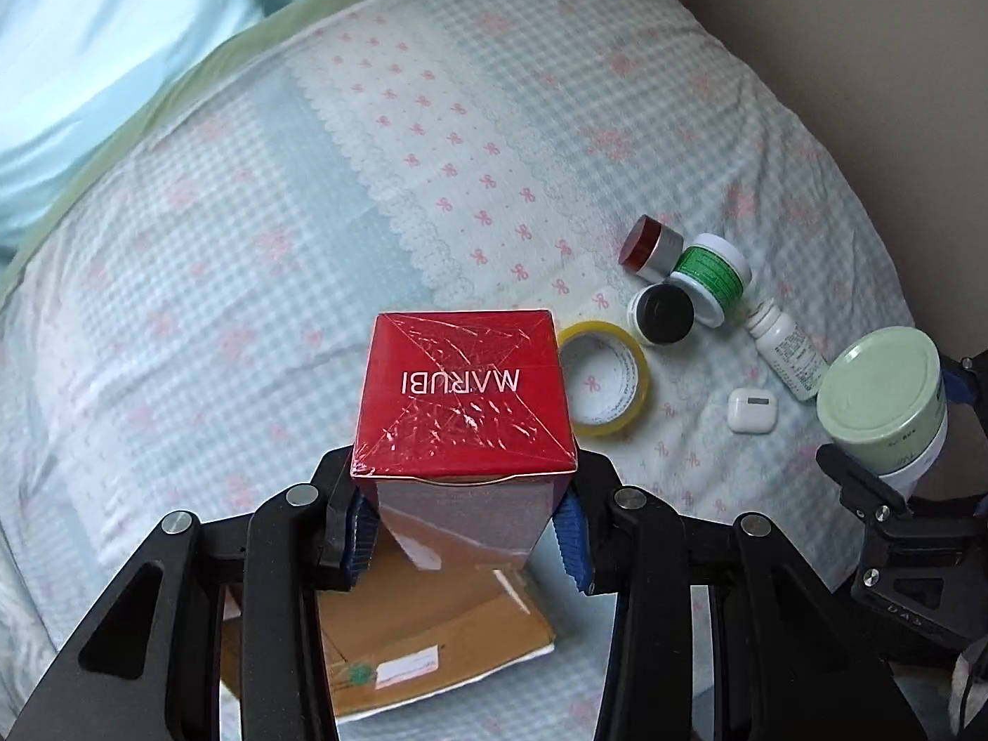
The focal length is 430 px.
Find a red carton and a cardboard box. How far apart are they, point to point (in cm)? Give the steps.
Red carton: pixel (465, 452), depth ≈ 7.5 cm
Cardboard box: pixel (406, 636), depth ≈ 32.8 cm
Difference across the image ≈ 30.0 cm
Depth difference = 32.8 - 7.5 = 25.3 cm
Straight-line distance = √(difference across the image² + depth difference²) = √(30.0² + 25.3²) = 39.2 cm
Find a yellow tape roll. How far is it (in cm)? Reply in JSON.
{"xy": [606, 373], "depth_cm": 37.8}
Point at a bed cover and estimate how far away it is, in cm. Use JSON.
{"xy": [453, 128], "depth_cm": 41.9}
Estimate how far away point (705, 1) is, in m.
0.54
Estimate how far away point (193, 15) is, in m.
0.55
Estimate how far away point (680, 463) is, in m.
0.35
